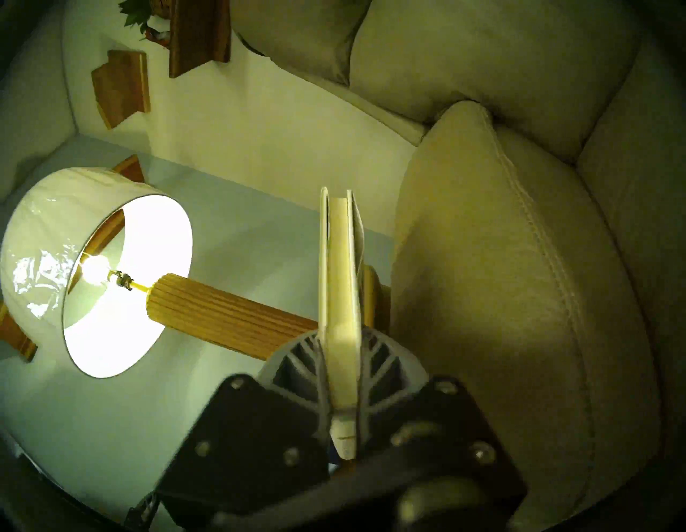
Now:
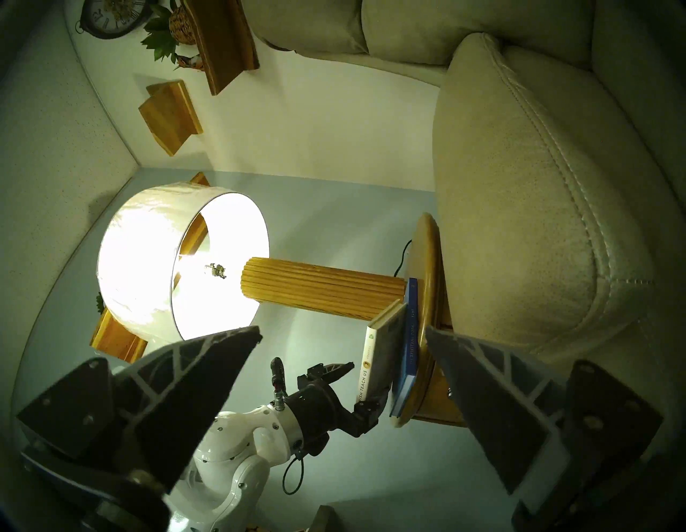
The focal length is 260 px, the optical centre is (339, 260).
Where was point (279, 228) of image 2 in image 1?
[208, 236]
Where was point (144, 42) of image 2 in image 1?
[121, 5]
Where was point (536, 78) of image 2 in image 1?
[528, 175]
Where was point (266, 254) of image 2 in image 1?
[185, 273]
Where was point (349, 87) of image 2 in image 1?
[316, 111]
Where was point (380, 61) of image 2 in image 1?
[356, 97]
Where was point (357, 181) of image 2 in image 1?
[303, 205]
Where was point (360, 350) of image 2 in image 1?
hidden
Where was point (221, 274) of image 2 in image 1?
[127, 285]
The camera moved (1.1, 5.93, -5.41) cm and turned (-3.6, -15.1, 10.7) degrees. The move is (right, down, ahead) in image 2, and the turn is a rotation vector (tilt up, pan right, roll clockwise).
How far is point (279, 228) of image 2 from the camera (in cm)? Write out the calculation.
Match in image 1: (208, 236)
Lens distortion: small
Corrected for the turn = (208, 236) rotated by (3.6, 15.1, -10.7) degrees = (281, 239)
Shift in y = 239 − 228 = 11 px
Pixels from centre = 239 − 260 = -21 px
Depth = (focal length × move down − pixels from centre × move ahead) ÷ shift = (260 × 5.93 − (-21) × (-5.41)) ÷ 11 = (1541.8 − 113.61) ÷ 11 = 1428.19 ÷ 11 = 129.8 cm
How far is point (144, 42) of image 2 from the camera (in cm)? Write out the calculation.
Match in image 1: (121, 5)
Lens distortion: too large to triangulate
Depth by eye ≈ 77.0 cm
